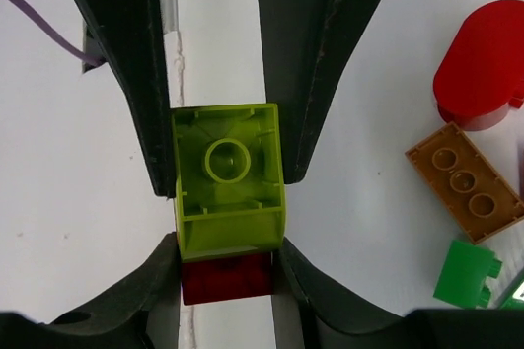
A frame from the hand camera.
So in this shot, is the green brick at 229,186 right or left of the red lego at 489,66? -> left
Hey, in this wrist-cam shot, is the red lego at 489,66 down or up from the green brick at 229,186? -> up
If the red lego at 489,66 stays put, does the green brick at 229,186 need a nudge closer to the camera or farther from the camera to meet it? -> farther
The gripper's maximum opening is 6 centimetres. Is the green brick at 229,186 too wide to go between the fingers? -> No.
